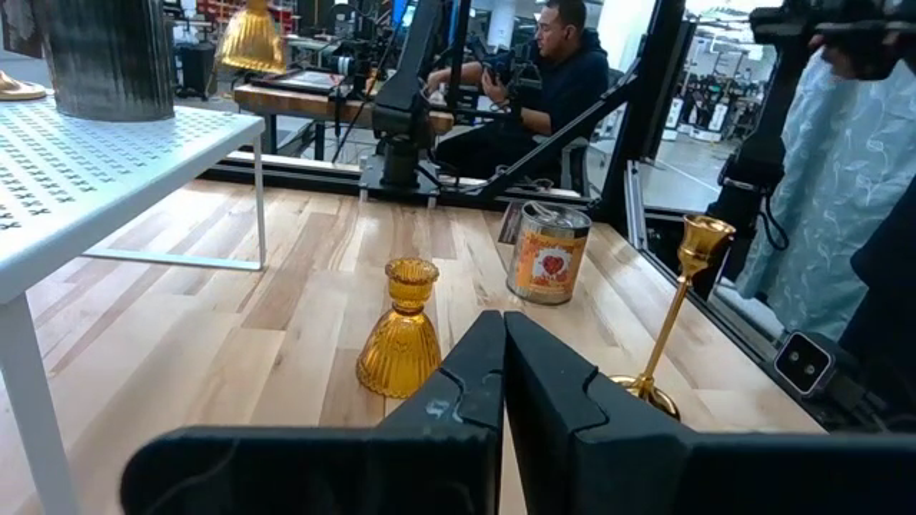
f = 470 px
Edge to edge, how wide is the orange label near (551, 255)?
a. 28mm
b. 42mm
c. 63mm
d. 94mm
c. 63mm
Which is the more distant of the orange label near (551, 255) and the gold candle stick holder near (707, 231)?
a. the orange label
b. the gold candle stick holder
a. the orange label
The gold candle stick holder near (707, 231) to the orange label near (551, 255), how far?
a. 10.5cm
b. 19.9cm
b. 19.9cm
